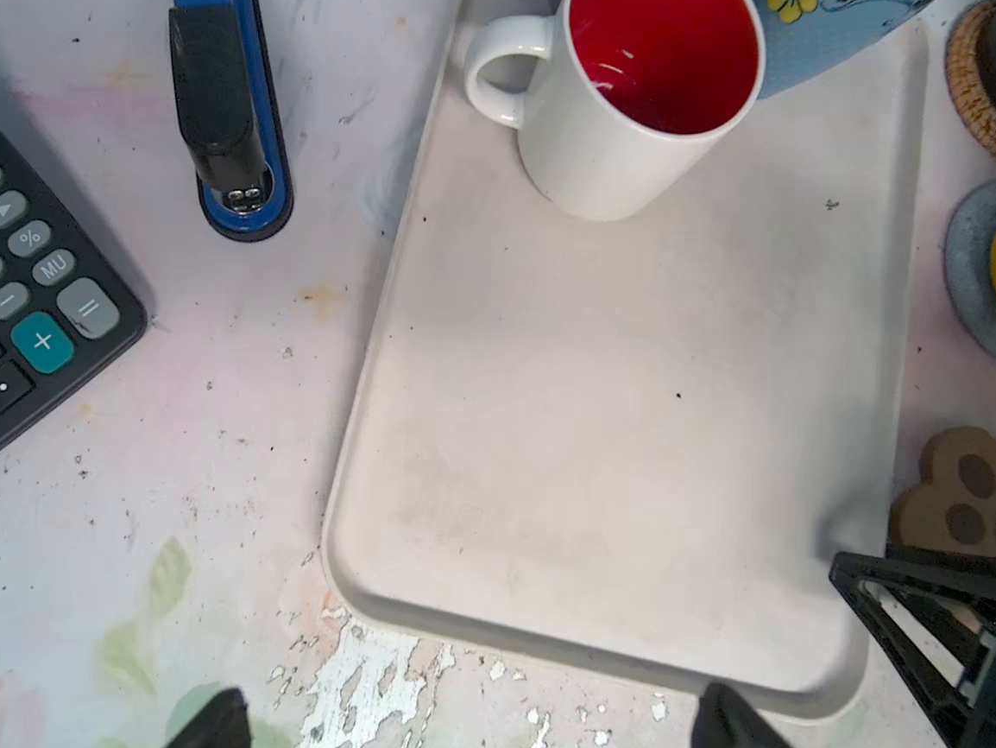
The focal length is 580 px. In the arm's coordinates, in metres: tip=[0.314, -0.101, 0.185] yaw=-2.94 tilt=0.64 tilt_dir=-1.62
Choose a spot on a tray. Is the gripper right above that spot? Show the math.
Tray: at (614, 466)
Spot straight below the gripper: (392, 558)
Error right in the picture: about 0.108 m
Error up in the picture: about 0.037 m
Picture right, in the arm's axes = (cos(yaw), sin(yaw)) = (cos(-2.94), sin(-2.94)) = (-0.980, -0.200)
Picture up, in the arm's axes = (-sin(yaw), cos(yaw)) = (0.200, -0.980)
Move = error right * picture right + error up * picture up = 0.108 * (-0.980, -0.200) + 0.037 * (0.200, -0.980) = (-0.098, -0.058) m
New position = tip + move = (0.314, -0.101) + (-0.098, -0.058) = (0.216, -0.159) m
Distance to move = sqrt((-0.098)^2 + (-0.058)^2) = 0.114 m
Lined up (within 0.02 m)? 0.114 >= 0.02, so no
